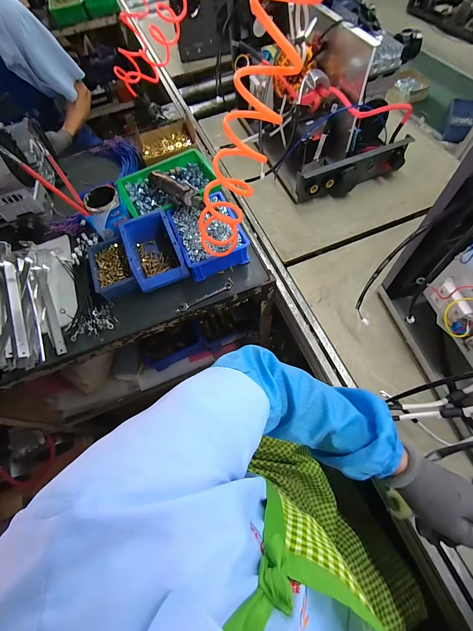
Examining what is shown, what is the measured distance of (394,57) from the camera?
0.602m

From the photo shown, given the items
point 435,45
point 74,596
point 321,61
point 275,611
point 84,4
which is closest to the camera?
point 74,596

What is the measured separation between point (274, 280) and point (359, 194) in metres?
0.378

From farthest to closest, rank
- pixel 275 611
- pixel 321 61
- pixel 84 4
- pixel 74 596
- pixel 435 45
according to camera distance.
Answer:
1. pixel 84 4
2. pixel 435 45
3. pixel 321 61
4. pixel 275 611
5. pixel 74 596

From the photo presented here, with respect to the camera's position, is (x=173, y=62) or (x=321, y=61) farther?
(x=173, y=62)

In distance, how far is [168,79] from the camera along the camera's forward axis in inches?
43.21

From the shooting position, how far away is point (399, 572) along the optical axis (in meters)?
0.542

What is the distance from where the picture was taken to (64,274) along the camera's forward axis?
0.682m

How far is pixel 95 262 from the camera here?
65.2 centimetres

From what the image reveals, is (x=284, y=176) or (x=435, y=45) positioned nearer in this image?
(x=284, y=176)

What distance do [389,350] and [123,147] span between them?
0.985m

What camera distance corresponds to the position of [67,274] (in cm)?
68.0

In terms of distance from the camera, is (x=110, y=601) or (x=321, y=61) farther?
(x=321, y=61)

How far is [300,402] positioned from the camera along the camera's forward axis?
32.8 centimetres

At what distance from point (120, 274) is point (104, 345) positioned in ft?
0.565

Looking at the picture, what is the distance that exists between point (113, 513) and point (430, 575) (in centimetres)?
54.1

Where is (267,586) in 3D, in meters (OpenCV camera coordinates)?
(0.020, 0.171, 0.171)

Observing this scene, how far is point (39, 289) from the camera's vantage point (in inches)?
26.01

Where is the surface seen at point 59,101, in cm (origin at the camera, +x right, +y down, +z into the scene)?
(-71.0, -85.7, 108.1)

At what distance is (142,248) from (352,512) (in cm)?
81.0

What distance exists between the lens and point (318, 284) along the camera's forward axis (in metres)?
0.627

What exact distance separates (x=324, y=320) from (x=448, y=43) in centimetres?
137.2

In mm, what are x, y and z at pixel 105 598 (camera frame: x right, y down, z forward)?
(-59, 126, 121)
